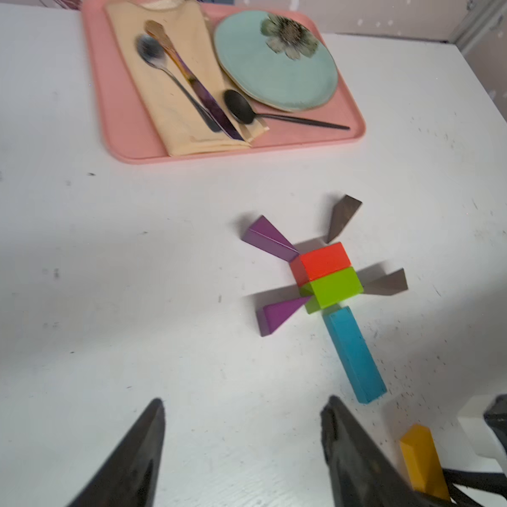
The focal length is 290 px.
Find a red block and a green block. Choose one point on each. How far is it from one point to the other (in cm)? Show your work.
Red block: pixel (311, 266), depth: about 31.3 cm
Green block: pixel (339, 286), depth: about 31.3 cm
Gap across the image: about 3.7 cm
Depth gap = 31.3 - 31.3 = 0.0 cm
Distance = sqrt(gap across the image^2 + depth gap^2) = sqrt(3.7^2 + 0.0^2) = 3.7 cm
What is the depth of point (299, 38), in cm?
47.8
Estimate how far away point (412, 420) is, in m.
0.312
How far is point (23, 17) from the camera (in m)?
0.371
